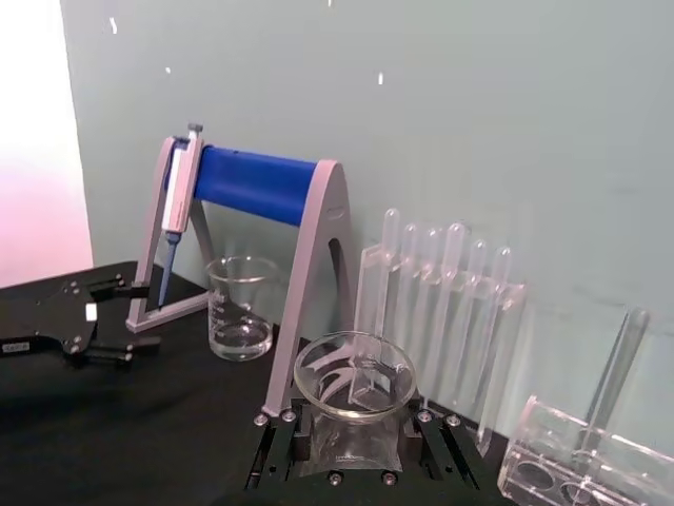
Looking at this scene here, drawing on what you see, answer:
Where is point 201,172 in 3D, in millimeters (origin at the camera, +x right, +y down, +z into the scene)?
(-167, -102, 521)

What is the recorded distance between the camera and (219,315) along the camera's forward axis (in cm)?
52.5

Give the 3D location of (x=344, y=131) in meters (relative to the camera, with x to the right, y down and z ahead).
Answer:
(0.012, -0.145, 0.494)

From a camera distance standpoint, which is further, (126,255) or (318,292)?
(126,255)

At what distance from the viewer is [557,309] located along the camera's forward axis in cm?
38.7

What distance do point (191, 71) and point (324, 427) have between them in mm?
654

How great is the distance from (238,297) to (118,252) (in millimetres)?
582

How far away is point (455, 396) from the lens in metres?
0.47

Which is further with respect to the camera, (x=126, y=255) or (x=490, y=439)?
(x=126, y=255)

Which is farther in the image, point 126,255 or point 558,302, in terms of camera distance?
point 126,255

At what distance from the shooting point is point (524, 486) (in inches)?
14.45

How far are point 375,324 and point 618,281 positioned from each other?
9.22 inches

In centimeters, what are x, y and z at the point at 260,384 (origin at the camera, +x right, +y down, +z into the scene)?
(-8.9, 15.7, 49.8)

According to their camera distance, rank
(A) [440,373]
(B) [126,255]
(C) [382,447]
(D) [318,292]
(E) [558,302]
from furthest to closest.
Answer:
(B) [126,255], (D) [318,292], (A) [440,373], (E) [558,302], (C) [382,447]

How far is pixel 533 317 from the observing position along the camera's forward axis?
40.3cm

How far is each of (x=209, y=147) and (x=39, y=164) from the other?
62.8 cm

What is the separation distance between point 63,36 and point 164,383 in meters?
0.82

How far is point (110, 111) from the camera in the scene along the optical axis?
2.731 feet

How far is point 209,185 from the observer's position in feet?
1.68

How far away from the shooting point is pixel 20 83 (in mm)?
843

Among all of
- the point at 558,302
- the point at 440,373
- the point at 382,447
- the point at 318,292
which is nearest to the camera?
the point at 382,447

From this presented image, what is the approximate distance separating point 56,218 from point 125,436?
2.491ft

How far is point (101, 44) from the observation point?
0.80m
